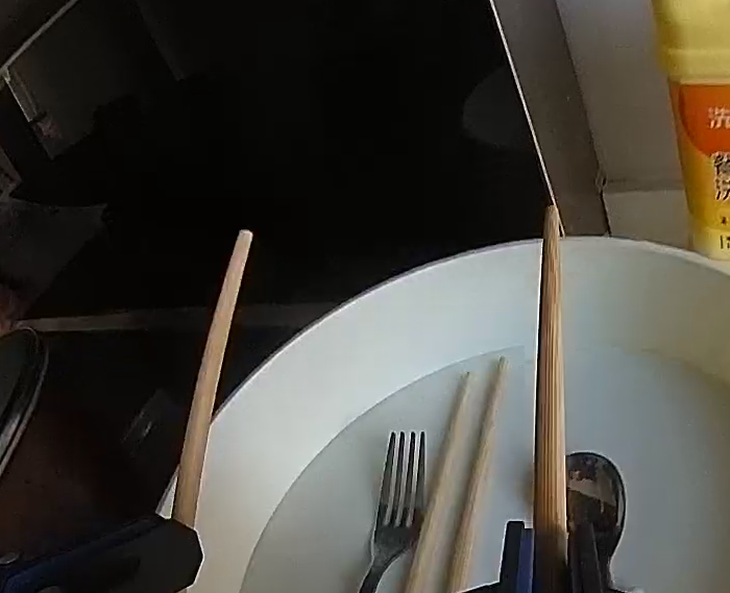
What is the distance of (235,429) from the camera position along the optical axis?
0.301 m

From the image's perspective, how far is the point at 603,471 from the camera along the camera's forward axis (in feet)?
0.739

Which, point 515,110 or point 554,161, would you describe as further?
point 554,161

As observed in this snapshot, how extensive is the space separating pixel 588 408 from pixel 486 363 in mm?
63

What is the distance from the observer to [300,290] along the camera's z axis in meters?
0.473

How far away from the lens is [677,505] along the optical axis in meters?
0.215

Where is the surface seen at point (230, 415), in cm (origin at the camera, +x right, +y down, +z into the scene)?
(-6.5, 5.4, 30.0)

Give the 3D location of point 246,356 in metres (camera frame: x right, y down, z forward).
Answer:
(-0.092, 0.044, 0.491)

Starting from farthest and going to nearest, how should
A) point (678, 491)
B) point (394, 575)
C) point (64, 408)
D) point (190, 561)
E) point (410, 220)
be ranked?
point (410, 220)
point (64, 408)
point (394, 575)
point (678, 491)
point (190, 561)

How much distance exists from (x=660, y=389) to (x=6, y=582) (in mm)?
259

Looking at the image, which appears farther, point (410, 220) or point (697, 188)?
point (410, 220)

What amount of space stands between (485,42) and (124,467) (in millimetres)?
269

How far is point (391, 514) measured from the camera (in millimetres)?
273

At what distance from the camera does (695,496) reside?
0.701 feet

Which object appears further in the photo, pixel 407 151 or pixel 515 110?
pixel 407 151

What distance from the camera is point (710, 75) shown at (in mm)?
222

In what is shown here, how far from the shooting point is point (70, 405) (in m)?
0.283

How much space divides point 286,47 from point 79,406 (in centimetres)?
20.9

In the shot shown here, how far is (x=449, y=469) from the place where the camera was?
27.5 centimetres

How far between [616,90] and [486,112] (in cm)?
9.6

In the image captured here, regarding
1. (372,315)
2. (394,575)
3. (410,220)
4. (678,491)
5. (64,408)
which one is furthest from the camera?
(410,220)

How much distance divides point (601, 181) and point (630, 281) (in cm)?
13.5

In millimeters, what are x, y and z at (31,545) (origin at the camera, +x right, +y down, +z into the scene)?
(-145, 92, 228)
